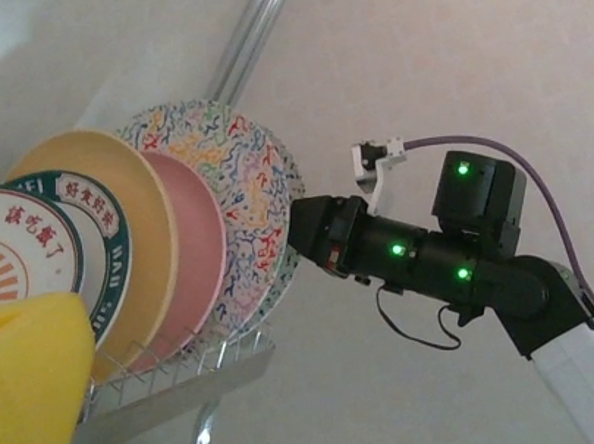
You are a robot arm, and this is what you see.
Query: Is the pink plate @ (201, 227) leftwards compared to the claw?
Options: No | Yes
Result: Yes
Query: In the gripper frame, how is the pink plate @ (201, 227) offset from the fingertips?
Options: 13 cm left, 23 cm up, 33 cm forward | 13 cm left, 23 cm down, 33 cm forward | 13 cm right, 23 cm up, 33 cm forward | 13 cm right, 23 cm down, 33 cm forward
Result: 13 cm left, 23 cm down, 33 cm forward
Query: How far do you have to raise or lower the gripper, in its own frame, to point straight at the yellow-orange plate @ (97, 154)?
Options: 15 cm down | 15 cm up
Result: 15 cm down
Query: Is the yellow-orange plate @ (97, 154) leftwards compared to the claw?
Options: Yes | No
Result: Yes
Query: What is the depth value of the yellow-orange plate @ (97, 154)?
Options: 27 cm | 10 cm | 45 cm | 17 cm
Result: 45 cm
